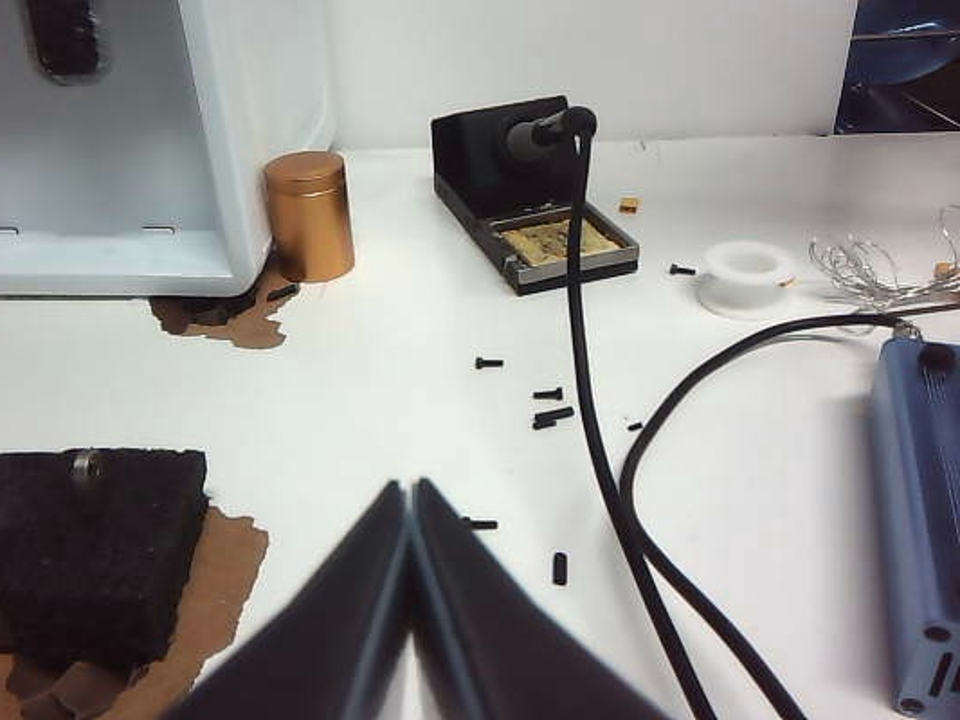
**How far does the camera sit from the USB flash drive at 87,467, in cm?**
Approximately 29.4 centimeters

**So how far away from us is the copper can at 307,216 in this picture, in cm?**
Approximately 45.8 centimeters

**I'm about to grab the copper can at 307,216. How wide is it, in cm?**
Approximately 4.5 centimeters

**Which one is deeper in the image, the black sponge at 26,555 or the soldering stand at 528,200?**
The soldering stand

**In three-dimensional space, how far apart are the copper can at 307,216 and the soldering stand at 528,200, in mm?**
Approximately 146 millimeters

